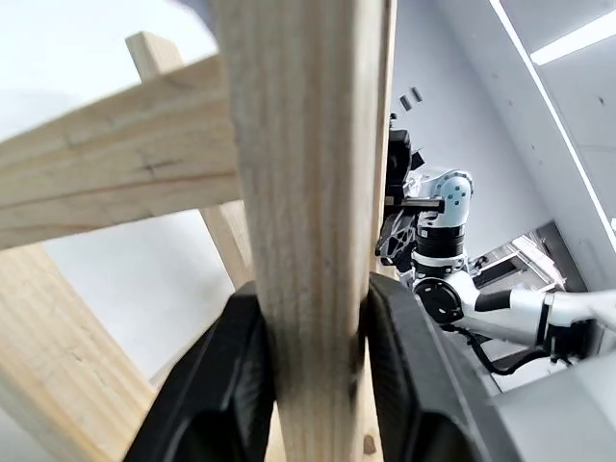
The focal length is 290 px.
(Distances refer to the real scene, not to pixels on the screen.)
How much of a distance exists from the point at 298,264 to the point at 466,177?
0.36m

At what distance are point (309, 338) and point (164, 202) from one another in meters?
0.06

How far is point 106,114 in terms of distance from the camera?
77 mm

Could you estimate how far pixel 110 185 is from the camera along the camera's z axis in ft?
0.29

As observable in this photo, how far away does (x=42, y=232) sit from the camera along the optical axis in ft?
0.34

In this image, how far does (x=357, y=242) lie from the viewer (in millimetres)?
60

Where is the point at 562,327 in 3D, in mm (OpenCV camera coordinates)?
(287, 87, 340)

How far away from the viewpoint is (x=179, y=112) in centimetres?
7.2

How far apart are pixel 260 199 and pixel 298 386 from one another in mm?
50

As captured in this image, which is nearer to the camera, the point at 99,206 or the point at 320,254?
the point at 320,254

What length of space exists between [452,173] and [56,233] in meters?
0.37

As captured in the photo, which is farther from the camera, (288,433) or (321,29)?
(288,433)

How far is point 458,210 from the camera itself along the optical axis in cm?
36.4

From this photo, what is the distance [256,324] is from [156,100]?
0.198 ft

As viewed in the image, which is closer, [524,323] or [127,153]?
[127,153]

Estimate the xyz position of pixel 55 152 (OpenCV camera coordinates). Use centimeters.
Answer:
(-7.8, -3.0, 8.7)

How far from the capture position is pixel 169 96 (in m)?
0.07

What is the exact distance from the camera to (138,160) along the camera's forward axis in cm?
8.1

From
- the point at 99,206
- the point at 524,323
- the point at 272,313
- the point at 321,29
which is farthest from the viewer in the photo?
the point at 524,323

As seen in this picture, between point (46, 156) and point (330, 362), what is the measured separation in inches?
4.08

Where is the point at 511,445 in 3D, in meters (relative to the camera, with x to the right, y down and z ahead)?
(0.032, 0.031, 0.047)

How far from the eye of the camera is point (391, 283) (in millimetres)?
78

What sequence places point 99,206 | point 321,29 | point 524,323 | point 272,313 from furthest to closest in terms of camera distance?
point 524,323 > point 99,206 > point 272,313 > point 321,29
